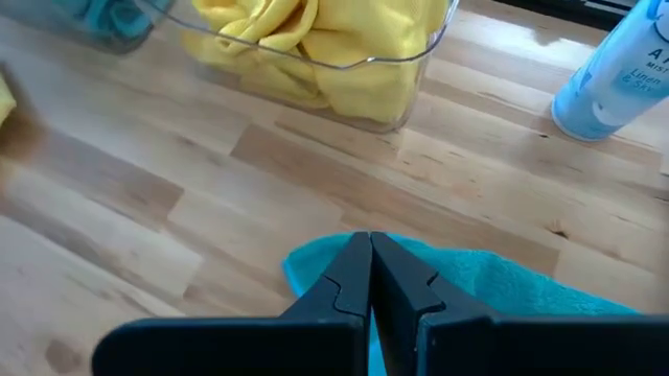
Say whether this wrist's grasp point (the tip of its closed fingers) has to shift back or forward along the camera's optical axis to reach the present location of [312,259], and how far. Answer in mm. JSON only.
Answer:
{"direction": "forward", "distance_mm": 159}

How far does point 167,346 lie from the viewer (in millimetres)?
35

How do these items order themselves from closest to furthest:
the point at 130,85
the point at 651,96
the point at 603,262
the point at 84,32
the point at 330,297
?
the point at 330,297, the point at 651,96, the point at 603,262, the point at 130,85, the point at 84,32

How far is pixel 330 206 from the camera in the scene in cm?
29.2

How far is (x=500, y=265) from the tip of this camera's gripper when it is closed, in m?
0.17

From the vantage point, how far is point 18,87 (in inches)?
13.95

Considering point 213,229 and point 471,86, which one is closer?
point 213,229

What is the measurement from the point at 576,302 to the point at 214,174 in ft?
1.00

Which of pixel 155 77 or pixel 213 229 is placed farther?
pixel 155 77

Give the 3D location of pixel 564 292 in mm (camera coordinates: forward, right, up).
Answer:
(240, 159, -74)

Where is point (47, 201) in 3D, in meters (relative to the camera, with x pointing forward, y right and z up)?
(0.305, -0.267, -0.011)

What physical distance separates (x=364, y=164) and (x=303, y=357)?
27.3cm

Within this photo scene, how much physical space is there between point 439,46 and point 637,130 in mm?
196

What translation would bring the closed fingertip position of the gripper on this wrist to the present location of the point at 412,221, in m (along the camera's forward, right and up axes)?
(0.175, 0.049, -0.009)

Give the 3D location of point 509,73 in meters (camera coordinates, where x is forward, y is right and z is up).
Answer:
(0.333, 0.166, 0.114)

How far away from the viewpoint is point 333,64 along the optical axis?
257mm

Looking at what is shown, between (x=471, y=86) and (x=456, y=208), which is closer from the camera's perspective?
(x=456, y=208)

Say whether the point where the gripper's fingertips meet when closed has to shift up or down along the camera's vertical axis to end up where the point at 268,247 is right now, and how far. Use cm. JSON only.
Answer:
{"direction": "down", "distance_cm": 2.9}

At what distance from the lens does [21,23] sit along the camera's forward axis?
0.39m

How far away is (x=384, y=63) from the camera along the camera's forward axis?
0.26 metres

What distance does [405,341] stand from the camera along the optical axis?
0.225 ft

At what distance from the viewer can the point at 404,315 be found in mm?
68

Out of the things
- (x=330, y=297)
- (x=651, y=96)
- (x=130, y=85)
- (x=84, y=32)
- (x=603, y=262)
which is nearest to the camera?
(x=330, y=297)

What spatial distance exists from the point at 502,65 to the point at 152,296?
0.38m

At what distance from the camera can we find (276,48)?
26.0 centimetres

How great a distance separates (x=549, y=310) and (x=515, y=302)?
23 mm

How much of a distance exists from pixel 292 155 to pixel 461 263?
0.17 m
